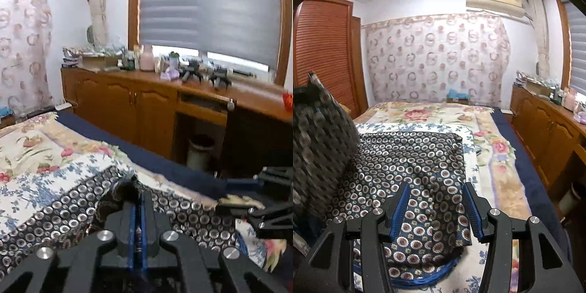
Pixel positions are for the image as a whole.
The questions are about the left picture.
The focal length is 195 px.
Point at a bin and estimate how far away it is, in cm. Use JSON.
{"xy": [200, 150], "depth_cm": 154.4}
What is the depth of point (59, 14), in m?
1.711
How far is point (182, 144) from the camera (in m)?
1.592
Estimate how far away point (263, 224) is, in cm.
17.2
